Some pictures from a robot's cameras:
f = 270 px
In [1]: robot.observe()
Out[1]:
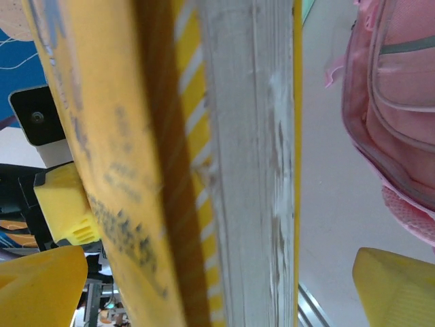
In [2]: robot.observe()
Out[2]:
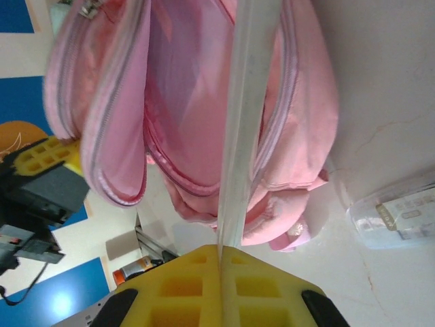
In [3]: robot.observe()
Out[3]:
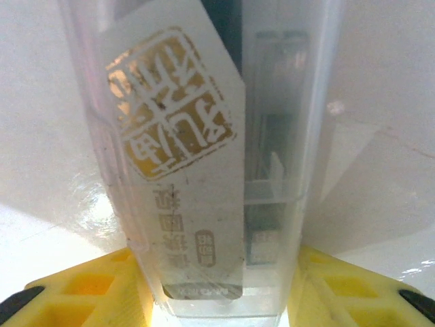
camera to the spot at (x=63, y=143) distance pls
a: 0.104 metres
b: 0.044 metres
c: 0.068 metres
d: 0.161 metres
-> c
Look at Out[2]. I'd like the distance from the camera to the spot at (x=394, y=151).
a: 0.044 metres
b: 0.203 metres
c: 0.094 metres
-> b
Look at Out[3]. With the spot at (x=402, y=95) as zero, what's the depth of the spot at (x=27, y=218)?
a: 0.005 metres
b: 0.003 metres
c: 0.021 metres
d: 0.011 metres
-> c
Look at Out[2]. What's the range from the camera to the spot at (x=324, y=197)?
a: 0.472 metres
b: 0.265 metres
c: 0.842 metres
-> b
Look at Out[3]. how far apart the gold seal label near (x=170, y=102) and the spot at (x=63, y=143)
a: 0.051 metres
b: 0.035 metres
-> b
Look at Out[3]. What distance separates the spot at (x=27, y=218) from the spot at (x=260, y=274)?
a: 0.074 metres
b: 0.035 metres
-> a
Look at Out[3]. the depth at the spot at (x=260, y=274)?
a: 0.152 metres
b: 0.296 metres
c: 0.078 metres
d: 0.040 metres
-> c
